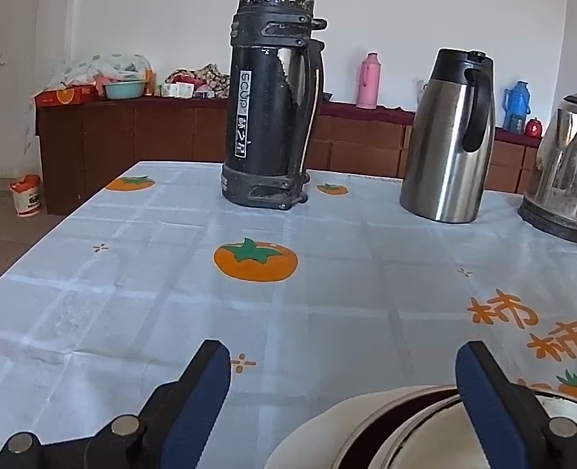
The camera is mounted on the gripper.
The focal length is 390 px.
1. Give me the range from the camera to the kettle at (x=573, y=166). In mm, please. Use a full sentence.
From the viewpoint of this photo, the kettle at (x=573, y=166) is 522 millimeters away.
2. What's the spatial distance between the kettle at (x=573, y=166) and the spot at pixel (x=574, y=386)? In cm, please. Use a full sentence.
Taking depth into account, the kettle at (x=573, y=166) and the spot at pixel (x=574, y=386) are 44.2 centimeters apart.
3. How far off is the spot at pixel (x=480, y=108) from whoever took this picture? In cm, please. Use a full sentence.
The range from the camera to the spot at pixel (x=480, y=108) is 44.6 centimeters.
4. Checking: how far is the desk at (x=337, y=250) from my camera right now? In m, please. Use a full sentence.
In camera coordinates, the desk at (x=337, y=250) has a depth of 0.451 meters.
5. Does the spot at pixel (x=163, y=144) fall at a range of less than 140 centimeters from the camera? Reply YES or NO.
NO.
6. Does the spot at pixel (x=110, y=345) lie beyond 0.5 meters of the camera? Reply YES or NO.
NO.
